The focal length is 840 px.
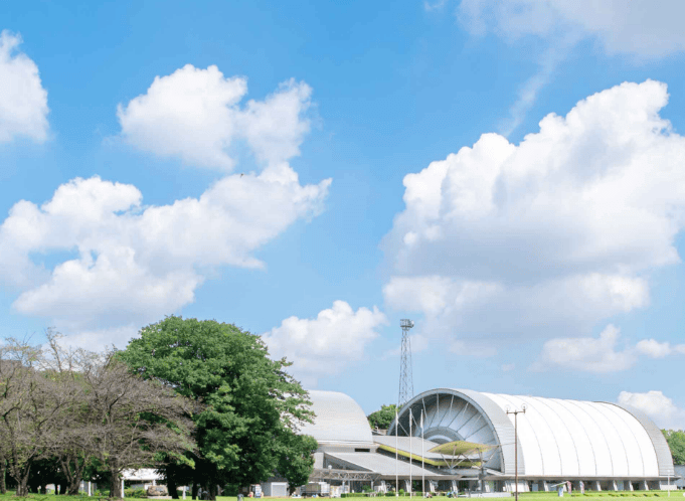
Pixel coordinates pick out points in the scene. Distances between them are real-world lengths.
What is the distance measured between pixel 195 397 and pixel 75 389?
7832mm

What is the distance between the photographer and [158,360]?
2136 inches

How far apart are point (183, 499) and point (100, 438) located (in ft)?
31.3

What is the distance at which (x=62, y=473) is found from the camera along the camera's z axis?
5690cm

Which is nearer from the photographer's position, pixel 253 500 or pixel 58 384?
pixel 58 384

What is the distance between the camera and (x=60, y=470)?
55.1 meters

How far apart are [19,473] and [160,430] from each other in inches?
358

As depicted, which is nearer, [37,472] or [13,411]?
[13,411]

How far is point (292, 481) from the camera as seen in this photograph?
74.7m

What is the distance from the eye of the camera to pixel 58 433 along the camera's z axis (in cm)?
4816

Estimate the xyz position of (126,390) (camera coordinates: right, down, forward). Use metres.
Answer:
(-12.80, 8.31, 48.80)

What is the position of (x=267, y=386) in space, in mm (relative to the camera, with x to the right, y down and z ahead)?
(-5069, 9171, 55964)

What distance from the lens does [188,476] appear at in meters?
56.2

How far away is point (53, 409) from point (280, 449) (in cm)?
1625

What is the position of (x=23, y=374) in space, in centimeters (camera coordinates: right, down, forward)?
(-1984, 773, 5093)

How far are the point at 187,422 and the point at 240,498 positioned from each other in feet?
34.2

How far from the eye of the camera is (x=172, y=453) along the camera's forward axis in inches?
1921

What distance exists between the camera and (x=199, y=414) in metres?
52.5

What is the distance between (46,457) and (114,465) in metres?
4.17

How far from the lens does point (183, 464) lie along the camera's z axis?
54.4m
